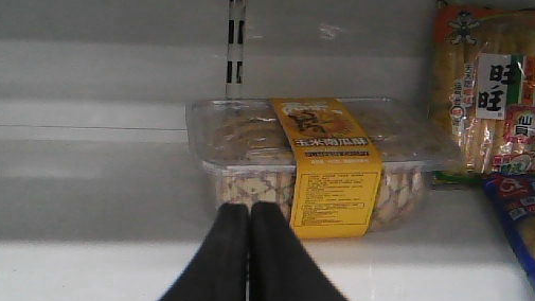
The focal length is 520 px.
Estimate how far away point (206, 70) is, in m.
0.624
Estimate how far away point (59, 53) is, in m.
0.608
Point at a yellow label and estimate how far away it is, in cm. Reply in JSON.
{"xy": [337, 156], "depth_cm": 44.9}
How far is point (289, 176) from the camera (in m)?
0.444
